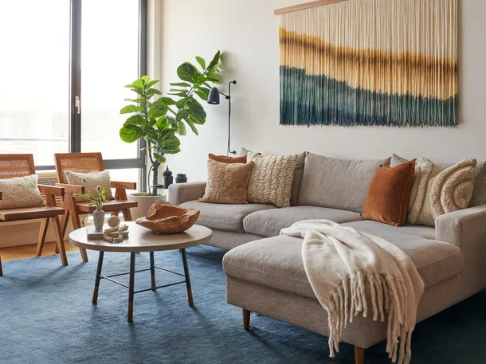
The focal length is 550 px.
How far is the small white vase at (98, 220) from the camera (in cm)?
321.3
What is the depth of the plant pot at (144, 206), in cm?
535.2
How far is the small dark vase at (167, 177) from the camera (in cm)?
568.8
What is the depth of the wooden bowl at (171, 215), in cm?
313.1
